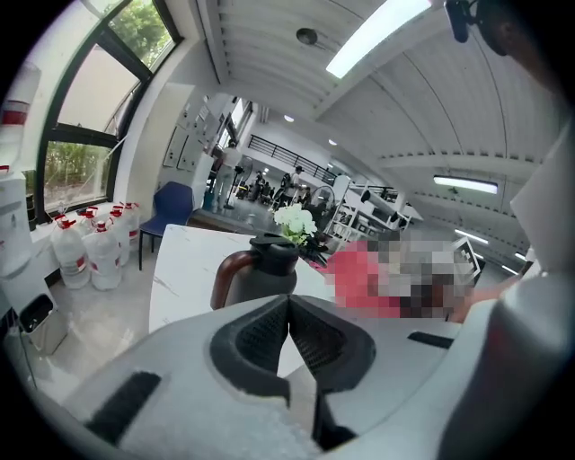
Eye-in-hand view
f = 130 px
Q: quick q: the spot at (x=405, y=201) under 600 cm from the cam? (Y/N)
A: Y
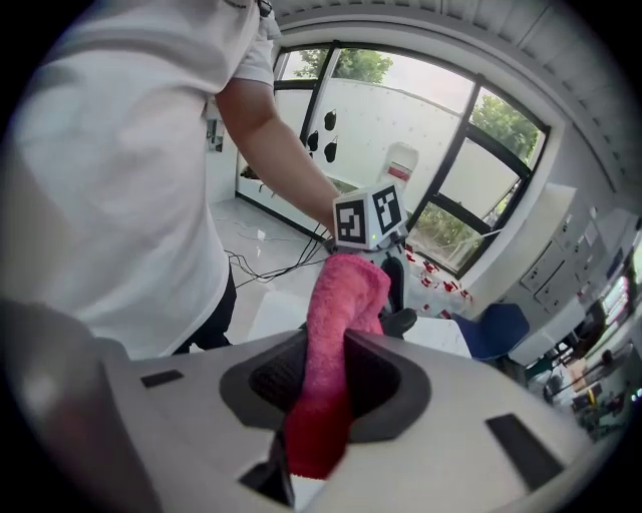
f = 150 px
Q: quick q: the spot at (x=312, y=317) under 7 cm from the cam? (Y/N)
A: N
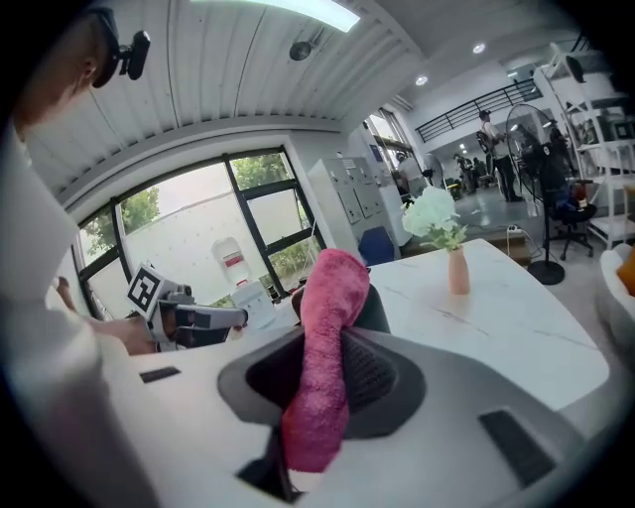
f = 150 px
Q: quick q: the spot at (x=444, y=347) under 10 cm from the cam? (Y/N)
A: N
